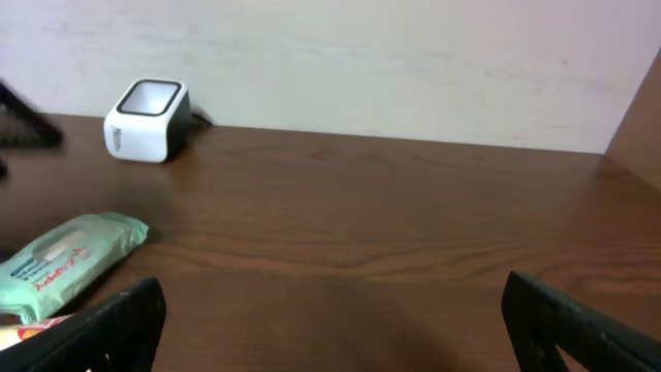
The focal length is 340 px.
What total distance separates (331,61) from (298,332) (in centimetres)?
41.9

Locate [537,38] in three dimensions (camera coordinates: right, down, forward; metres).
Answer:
(0.329, -0.228, 0.519)

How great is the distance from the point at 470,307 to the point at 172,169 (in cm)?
39.4

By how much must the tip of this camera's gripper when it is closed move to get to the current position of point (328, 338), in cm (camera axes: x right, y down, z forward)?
(0.1, 8.3, 16.1)

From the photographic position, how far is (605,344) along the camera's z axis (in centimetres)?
6.2

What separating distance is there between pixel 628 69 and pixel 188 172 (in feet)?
2.32

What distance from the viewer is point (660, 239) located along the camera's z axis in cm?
40.3

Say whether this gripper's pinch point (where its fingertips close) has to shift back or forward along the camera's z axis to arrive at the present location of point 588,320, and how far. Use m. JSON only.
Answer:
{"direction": "back", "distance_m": 0.027}

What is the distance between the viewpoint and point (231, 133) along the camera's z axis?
0.57 meters

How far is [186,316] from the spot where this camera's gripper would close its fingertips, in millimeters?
213

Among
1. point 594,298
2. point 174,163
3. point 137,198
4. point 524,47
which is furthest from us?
point 524,47

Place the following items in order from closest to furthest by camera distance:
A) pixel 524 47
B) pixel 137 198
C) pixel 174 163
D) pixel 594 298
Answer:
pixel 594 298 → pixel 137 198 → pixel 174 163 → pixel 524 47

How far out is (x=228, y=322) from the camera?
26.1 cm

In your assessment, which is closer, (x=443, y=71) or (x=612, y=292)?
(x=612, y=292)

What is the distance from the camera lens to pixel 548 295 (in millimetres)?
78

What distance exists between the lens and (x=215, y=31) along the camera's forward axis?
1.689 feet

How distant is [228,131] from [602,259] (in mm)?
544

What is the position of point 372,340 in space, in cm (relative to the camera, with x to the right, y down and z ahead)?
(3.4, 12.0, 25.7)

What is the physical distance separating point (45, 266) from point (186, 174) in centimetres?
20.5

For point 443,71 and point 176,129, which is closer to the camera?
point 176,129

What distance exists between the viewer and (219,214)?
37.9 centimetres

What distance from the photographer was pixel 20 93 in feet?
1.86

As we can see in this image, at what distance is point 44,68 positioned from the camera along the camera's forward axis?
1.790ft

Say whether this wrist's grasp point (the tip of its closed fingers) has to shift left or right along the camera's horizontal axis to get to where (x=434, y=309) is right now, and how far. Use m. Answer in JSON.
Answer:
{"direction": "right", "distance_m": 0.092}

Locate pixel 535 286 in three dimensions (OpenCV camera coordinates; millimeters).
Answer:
(52, 25, 83)

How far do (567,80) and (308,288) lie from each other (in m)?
0.55

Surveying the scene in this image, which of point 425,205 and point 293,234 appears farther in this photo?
point 425,205
